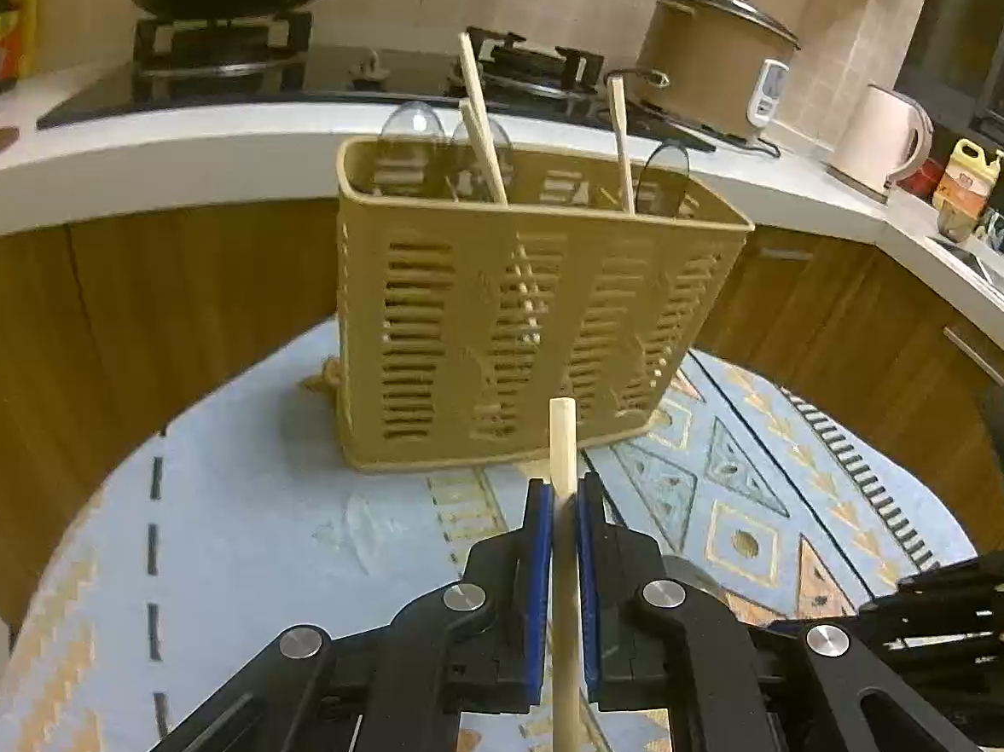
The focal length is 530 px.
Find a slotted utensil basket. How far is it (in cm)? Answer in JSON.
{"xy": [516, 311], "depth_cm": 21.2}
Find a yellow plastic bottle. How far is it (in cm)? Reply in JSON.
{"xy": [971, 176], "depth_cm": 100.5}
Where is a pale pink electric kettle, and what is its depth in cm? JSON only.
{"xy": [883, 138], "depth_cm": 87.3}
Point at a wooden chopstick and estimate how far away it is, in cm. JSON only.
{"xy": [565, 568], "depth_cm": 11.3}
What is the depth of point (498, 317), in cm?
21.1
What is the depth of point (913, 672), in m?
0.126
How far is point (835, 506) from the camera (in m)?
0.313
